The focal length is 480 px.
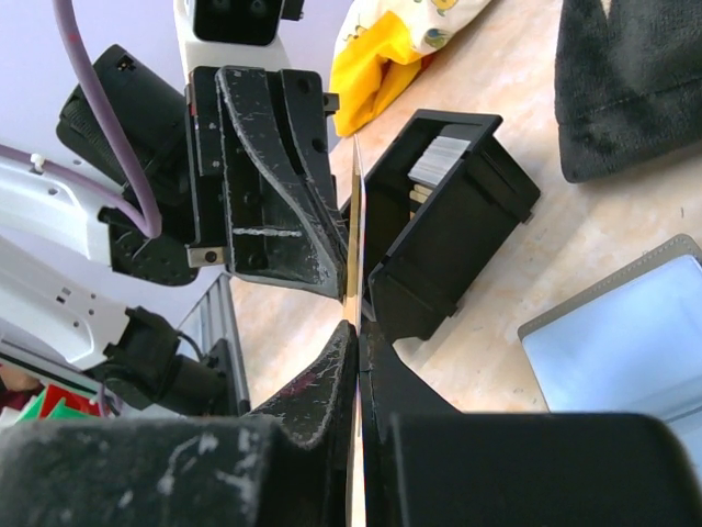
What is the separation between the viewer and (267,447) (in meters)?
0.04

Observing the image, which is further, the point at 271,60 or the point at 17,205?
the point at 17,205

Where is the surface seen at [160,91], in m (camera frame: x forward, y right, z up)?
(0.283, -0.111, 0.101)

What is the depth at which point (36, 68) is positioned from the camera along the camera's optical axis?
668 mm

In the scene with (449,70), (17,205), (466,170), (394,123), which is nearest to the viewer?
(466,170)

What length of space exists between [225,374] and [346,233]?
453mm

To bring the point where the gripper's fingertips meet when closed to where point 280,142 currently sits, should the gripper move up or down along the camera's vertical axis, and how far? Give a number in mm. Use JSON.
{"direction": "up", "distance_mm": 77}

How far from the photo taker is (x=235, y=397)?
0.55 m

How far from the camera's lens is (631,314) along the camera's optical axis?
225mm

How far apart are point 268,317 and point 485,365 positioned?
35.9cm

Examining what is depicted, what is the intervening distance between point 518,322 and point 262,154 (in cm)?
19.7

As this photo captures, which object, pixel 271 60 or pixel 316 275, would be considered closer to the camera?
pixel 316 275

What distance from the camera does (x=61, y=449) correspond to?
1.30 inches

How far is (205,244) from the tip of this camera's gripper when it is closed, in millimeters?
124

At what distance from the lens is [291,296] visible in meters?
0.60

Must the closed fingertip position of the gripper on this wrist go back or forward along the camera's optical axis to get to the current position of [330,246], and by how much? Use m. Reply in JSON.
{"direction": "forward", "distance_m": 0.038}

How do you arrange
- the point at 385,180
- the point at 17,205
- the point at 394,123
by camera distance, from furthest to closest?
the point at 394,123
the point at 385,180
the point at 17,205

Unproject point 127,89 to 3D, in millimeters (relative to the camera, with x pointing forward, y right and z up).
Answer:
(273, -125, 98)

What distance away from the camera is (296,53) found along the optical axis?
0.76 meters

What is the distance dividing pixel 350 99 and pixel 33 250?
1.777ft

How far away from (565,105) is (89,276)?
768 millimetres

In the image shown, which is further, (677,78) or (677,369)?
(677,78)

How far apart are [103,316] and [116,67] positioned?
292 mm

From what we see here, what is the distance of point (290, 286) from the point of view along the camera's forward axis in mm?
209

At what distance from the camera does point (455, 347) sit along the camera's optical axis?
13.31 inches

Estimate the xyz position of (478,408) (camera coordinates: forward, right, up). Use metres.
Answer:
(0.294, 0.081, -0.092)

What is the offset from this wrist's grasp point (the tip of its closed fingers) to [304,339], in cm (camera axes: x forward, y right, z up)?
(36.2, -5.3, -6.0)
